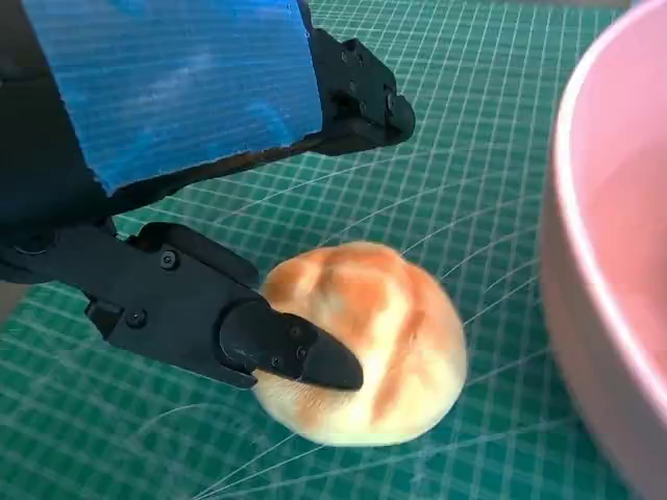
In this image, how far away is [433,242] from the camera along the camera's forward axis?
0.651 ft

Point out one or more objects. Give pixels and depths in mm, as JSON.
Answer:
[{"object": "round bread roll", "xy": [365, 340], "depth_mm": 134}]

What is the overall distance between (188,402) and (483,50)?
279 millimetres

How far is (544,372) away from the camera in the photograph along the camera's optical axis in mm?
161

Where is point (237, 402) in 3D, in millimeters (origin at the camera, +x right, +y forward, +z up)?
(-39, 169, -62)

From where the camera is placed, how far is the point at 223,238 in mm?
217

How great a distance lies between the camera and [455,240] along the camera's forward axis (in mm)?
198

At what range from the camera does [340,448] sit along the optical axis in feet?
0.510

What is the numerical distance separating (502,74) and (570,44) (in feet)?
0.184

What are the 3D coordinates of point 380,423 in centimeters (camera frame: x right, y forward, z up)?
(1.6, 13.2, -5.5)

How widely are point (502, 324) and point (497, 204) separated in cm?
6.5

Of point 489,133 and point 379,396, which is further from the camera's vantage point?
point 489,133

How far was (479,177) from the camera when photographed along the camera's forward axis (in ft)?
0.711

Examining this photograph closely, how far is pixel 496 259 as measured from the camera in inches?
7.50

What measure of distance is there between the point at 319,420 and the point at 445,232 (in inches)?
4.40

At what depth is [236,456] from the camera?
0.519 ft

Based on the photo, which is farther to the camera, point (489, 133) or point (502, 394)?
point (489, 133)

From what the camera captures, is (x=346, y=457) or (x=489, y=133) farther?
(x=489, y=133)
